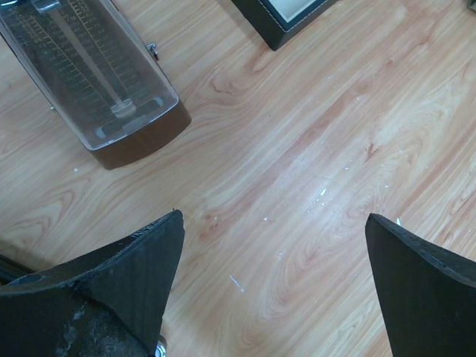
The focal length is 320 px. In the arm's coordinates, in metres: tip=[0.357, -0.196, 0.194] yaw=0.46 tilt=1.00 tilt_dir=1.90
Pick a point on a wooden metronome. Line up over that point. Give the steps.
Wooden metronome: at (71, 37)
Where the gripper would land: (236, 214)
Gap right in the image ≈ -0.096 m
Gap up in the image ≈ 0.082 m
Image right, in the arm's axes = (cos(yaw), sin(yaw)) = (cos(0.46), sin(0.46)) = (0.896, 0.444)
Image up, in the arm's axes = (-sin(yaw), cos(yaw)) = (-0.444, 0.896)
Move = gap right × image right + gap up × image up = -0.096 × (0.896, 0.444) + 0.082 × (-0.444, 0.896) = (-0.122, 0.031) m
Target = tip + move = (0.357, -0.196) + (-0.122, 0.031) = (0.235, -0.165) m
Distance to move = √((-0.122)² + 0.031²) = 0.126 m
Already lined up (within 0.02 m)? 0.126 ≥ 0.02, so no
